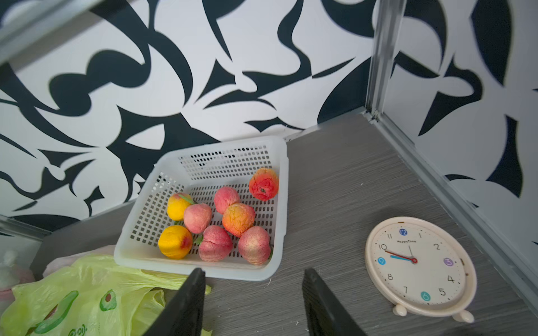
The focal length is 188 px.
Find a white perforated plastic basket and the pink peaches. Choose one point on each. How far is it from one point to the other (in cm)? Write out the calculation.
White perforated plastic basket: at (232, 273), depth ~ 27.5 cm
Pink peaches: at (253, 245), depth ~ 33.1 cm
Difference across the image ~ 3.2 cm
Depth difference = 33.1 - 27.5 = 5.6 cm
Distance = sqrt(difference across the image**2 + depth difference**2) = sqrt(3.2**2 + 5.6**2) = 6.4 cm
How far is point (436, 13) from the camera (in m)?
0.310
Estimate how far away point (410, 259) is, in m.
0.274
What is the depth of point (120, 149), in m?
0.501
